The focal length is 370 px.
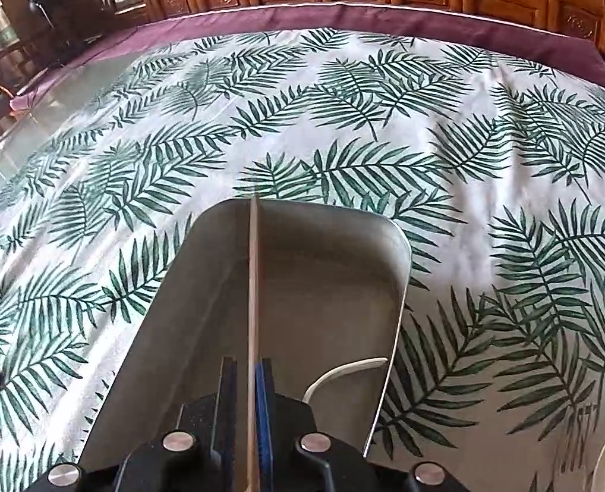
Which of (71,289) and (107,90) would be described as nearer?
(71,289)

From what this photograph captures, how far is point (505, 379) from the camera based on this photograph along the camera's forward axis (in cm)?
17.7

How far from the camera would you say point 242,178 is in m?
0.303

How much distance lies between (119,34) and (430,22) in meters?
1.194

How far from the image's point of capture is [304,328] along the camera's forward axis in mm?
209

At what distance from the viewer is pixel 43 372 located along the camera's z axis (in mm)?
214

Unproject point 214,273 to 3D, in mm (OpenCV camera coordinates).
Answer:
(-53, 17, 219)

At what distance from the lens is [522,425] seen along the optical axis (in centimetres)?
15.9

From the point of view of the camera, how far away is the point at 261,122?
0.356 meters

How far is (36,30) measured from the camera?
1094mm

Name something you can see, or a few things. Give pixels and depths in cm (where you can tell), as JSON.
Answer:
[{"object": "tray", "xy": [399, 296]}, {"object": "wooden chopstick", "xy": [253, 290]}, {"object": "white plastic fork", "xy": [362, 364], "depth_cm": 19.2}]

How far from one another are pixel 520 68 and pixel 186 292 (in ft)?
1.584

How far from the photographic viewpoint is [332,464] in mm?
70

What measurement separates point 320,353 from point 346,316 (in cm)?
2.7

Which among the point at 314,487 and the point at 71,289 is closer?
the point at 314,487

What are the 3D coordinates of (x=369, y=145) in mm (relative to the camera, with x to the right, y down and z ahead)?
(60, -88, 310)

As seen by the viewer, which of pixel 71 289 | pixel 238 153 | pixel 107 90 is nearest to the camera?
pixel 71 289

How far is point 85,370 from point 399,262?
0.713ft
